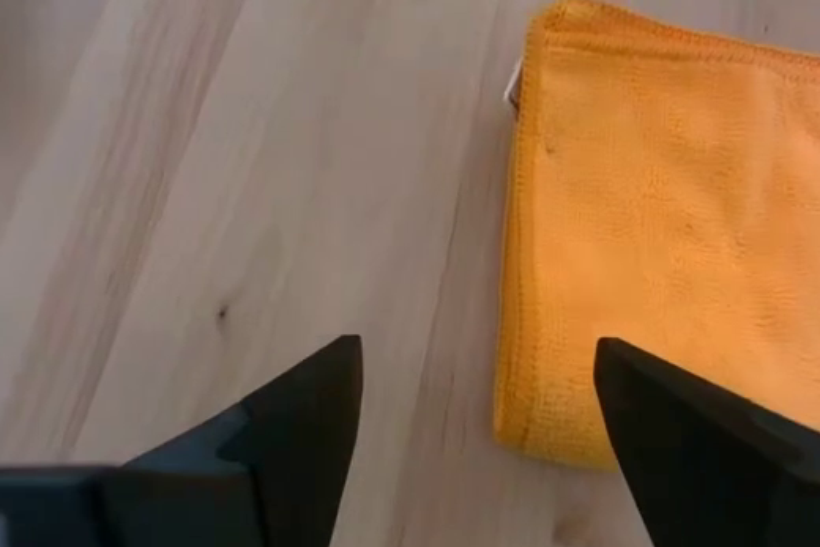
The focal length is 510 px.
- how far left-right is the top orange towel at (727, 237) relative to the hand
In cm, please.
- Right by 7.9 cm.
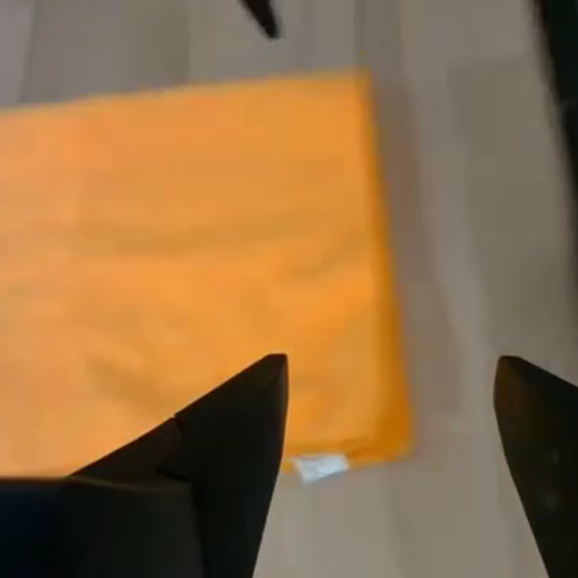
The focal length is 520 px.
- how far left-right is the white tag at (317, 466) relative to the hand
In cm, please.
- Left by 2.4 cm.
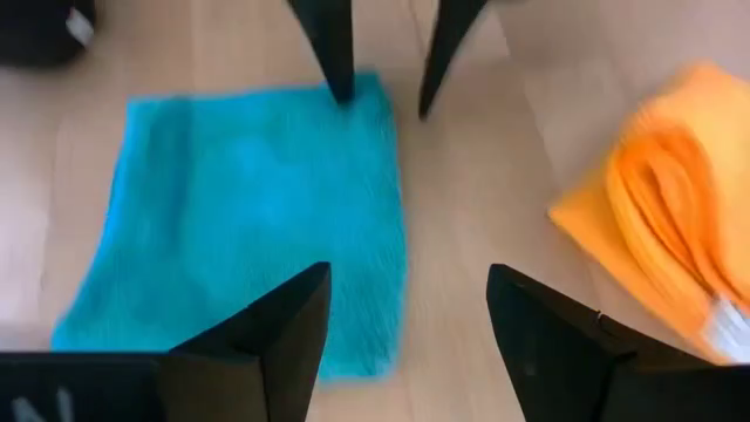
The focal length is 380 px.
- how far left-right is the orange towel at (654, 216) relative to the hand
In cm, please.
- Right by 9.8 cm.
